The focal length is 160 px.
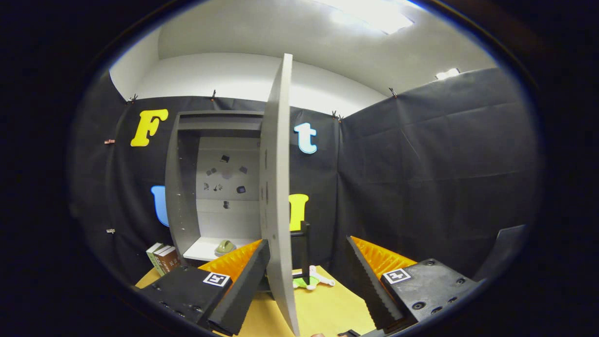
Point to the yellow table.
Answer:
(328, 307)

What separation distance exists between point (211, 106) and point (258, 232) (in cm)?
106.4

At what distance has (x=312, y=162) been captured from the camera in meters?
1.34

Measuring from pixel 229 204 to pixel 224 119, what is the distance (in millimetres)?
471

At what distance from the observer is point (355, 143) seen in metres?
1.29

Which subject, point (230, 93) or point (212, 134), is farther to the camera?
point (230, 93)

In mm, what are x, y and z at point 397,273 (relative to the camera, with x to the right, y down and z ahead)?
(56, 71, 60)

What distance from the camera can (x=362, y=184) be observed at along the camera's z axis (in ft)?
3.87

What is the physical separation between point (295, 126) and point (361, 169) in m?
0.67

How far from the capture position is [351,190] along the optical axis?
1.29m

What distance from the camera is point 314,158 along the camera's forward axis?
53.09 inches

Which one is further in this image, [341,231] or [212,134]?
[341,231]

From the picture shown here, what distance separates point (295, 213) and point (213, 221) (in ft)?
2.10

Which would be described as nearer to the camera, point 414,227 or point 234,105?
point 414,227

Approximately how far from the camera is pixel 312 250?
124.0 centimetres

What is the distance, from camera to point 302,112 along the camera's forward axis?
1.35 metres

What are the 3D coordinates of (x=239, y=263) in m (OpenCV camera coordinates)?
(-0.047, 0.082, 0.095)

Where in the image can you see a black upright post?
[301,249]

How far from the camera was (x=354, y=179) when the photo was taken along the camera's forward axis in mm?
1283

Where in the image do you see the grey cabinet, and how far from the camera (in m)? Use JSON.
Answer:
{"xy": [186, 186], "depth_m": 0.576}
